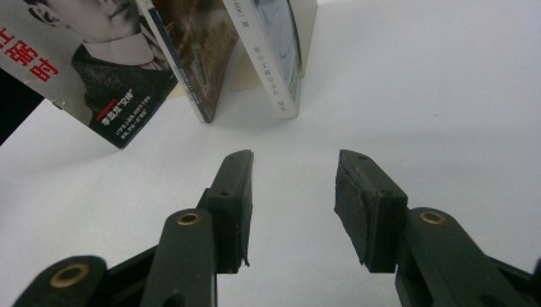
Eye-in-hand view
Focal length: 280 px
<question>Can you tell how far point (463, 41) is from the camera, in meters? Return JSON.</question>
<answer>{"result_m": 0.214}</answer>
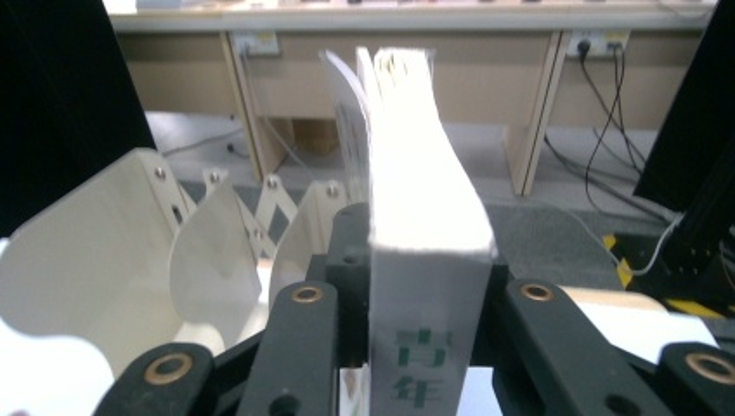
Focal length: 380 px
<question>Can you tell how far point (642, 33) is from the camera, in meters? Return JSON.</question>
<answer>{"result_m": 1.186}</answer>
